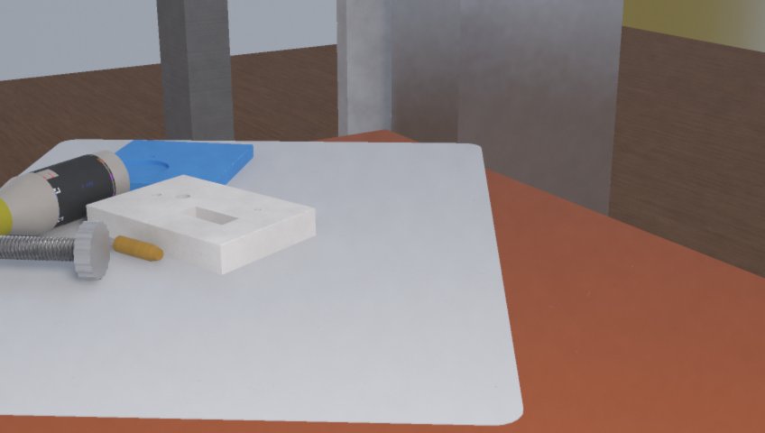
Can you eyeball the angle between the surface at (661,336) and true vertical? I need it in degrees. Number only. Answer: 90
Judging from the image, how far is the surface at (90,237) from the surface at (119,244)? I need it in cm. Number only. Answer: 5.7
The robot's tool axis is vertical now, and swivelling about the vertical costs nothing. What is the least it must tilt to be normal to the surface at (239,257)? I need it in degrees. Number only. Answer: 90
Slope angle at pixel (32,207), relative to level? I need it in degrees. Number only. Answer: 75
